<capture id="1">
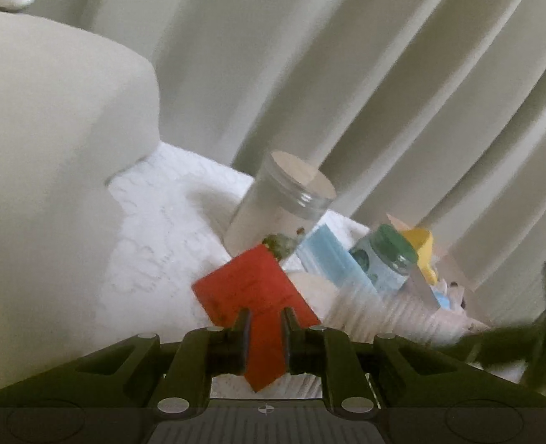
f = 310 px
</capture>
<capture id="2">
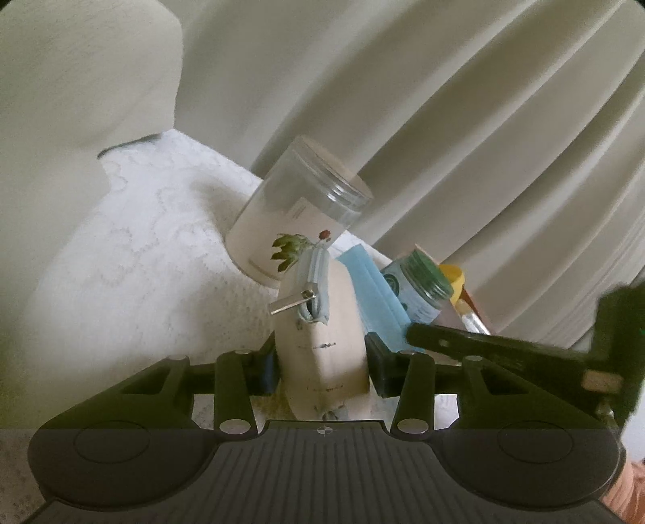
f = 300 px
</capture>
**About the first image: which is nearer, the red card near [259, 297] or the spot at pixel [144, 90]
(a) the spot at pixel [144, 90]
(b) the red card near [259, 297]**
(b) the red card near [259, 297]

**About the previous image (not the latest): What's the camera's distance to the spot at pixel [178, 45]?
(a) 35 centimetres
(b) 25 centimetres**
(a) 35 centimetres

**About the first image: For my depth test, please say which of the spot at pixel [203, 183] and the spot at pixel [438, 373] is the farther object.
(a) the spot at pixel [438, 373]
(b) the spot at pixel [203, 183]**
(b) the spot at pixel [203, 183]

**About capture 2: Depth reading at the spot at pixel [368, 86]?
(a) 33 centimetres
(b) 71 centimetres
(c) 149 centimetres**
(a) 33 centimetres

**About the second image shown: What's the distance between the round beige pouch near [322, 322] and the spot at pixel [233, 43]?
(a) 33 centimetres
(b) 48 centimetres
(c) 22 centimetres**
(a) 33 centimetres

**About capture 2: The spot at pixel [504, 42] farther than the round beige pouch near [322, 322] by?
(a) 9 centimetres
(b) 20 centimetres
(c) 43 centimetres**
(b) 20 centimetres

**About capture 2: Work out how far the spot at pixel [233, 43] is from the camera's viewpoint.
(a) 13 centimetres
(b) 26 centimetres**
(b) 26 centimetres

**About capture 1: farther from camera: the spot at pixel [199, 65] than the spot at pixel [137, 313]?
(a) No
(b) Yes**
(b) Yes

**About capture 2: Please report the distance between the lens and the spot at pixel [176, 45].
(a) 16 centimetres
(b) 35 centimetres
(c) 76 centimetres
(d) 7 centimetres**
(a) 16 centimetres

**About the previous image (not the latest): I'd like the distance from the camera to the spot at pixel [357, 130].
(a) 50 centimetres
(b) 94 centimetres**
(a) 50 centimetres

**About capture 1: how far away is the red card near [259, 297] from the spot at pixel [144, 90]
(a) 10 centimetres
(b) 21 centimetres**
(b) 21 centimetres

